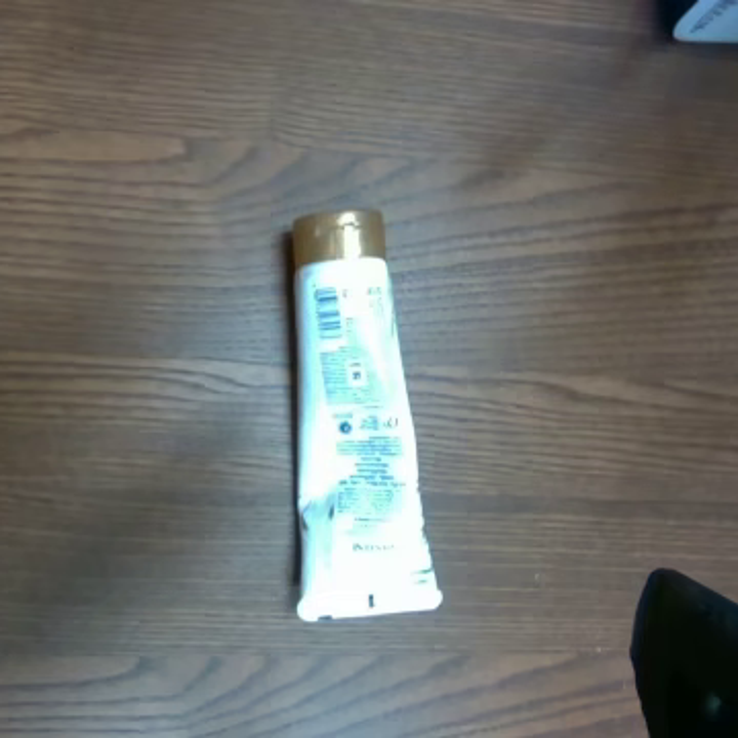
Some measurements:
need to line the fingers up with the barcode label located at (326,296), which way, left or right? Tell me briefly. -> Should be right.
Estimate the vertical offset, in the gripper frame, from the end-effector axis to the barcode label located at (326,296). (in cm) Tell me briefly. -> Shift 4.0 centimeters down.
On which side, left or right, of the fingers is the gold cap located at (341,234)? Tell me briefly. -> Right for the gold cap located at (341,234).
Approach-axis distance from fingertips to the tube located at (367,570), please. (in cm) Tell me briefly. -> Estimated 19.0 centimeters.
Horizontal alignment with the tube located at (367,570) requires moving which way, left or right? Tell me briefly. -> Right, no doubt.
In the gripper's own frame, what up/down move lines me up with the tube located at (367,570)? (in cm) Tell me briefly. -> The gripper should go 16.9 centimeters down.
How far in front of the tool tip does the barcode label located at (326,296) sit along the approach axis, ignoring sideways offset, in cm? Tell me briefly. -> About 24.2 centimeters, forward only.
